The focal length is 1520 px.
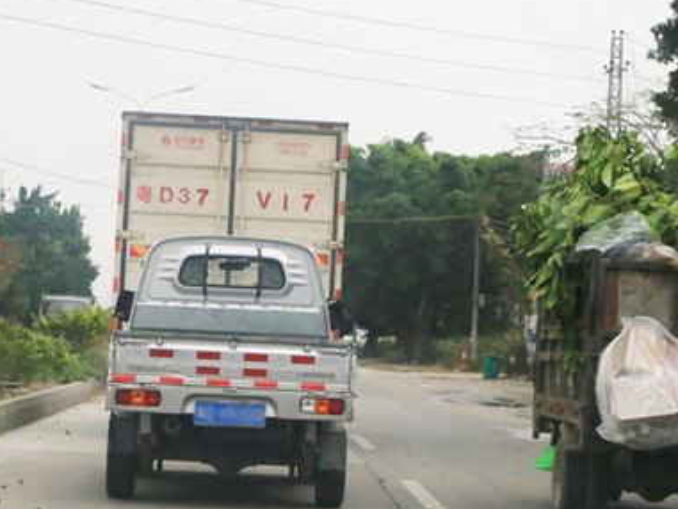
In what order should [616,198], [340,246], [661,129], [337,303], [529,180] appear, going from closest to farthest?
1. [616,198]
2. [337,303]
3. [340,246]
4. [661,129]
5. [529,180]

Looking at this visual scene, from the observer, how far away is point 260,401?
10.5 metres

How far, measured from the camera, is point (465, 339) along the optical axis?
6353cm

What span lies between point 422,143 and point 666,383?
5966cm

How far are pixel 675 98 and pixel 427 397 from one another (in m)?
11.2

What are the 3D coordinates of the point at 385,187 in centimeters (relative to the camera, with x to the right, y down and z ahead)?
(192, -277, 6305)

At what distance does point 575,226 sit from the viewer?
35.5 feet

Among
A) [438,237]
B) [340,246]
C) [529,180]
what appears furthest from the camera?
[438,237]

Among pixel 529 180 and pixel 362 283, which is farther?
pixel 362 283

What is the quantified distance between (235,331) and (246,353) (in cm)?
122

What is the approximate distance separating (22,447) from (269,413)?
573cm

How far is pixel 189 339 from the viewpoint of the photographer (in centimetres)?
1071

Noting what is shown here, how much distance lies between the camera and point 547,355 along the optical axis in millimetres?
11707

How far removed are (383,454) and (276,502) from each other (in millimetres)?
4976

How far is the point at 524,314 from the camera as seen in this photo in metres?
50.1

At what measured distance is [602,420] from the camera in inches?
381

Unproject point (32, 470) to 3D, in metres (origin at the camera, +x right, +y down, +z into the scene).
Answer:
(-2.59, 1.83, 13.00)

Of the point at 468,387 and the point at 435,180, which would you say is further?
the point at 435,180

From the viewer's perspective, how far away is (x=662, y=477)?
9.86m

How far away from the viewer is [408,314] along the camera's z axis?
65326mm

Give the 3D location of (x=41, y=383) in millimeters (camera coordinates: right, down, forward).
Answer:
(-4716, 2048, 24354)

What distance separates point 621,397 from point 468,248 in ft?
175

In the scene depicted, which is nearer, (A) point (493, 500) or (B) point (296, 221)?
(A) point (493, 500)
